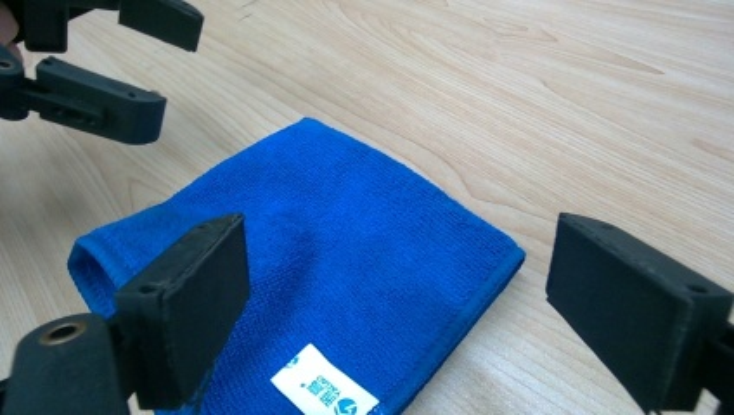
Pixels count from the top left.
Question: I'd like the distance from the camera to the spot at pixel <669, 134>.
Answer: It's 21.4 cm away.

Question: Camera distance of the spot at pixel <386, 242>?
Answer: The camera is 17.1 cm from the spot at pixel <386, 242>.

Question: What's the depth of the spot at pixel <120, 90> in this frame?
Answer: Around 14.3 cm.

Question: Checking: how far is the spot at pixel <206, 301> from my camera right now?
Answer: About 7.5 cm from the camera.

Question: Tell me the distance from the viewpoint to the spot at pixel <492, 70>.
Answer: The camera is 26.6 cm from the spot at pixel <492, 70>.

